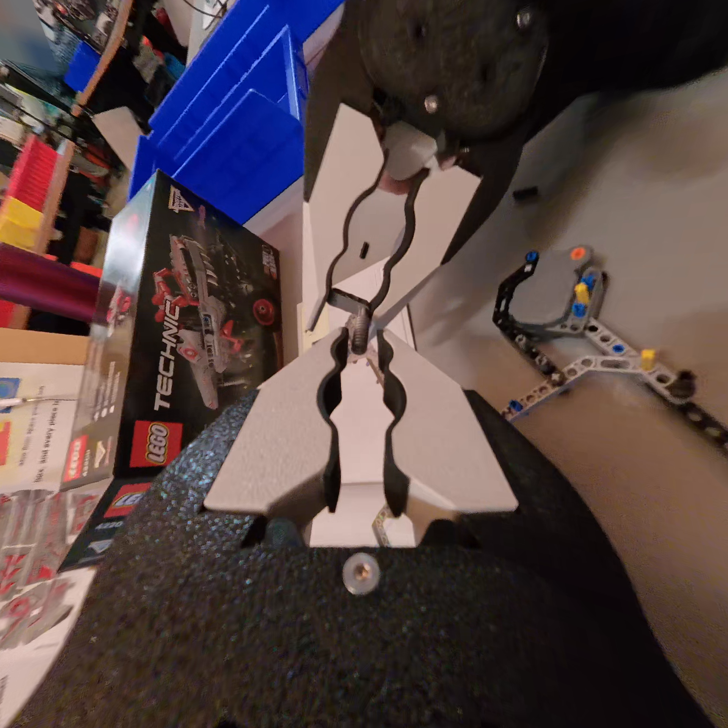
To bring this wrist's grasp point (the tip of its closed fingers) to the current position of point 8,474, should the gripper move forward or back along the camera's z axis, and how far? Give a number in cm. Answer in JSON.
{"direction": "forward", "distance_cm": 9.2}

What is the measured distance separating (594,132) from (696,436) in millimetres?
204

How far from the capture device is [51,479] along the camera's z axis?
25.2cm

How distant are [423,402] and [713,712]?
0.192m

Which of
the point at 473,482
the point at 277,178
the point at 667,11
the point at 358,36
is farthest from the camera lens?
the point at 277,178

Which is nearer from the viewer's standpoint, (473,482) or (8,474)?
(473,482)

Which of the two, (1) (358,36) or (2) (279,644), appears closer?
(2) (279,644)

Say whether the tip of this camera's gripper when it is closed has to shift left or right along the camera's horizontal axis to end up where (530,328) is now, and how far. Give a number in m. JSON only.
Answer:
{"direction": "right", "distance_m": 0.100}

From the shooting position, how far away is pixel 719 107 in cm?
17.6

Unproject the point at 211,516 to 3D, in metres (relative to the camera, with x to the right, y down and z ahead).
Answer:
(-0.031, 0.031, 0.062)

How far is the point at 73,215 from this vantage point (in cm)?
155.8

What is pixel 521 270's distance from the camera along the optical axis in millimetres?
188

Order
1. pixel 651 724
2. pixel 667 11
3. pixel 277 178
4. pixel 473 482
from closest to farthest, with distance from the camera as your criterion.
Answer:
pixel 651 724, pixel 473 482, pixel 667 11, pixel 277 178

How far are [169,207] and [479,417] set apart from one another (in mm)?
315

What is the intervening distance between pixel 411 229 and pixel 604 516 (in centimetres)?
18.1

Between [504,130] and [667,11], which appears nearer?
[504,130]

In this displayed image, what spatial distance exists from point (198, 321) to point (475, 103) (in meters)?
0.241

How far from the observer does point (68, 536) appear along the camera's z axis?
245 mm

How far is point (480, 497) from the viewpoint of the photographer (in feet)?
0.216

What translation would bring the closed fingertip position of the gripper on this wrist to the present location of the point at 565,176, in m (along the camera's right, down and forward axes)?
(0.141, -0.118, 0.062)

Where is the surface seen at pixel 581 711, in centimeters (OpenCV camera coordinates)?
(2.7, 4.3, 3.8)

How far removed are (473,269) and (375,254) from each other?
100 mm

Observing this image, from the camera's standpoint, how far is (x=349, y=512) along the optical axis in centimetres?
21.6

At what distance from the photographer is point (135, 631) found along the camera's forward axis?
4.4 cm

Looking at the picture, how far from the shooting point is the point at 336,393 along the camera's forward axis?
0.351ft

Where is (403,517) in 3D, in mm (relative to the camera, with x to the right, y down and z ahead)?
(25, 97, 193)

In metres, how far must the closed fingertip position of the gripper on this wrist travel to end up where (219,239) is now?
0.238
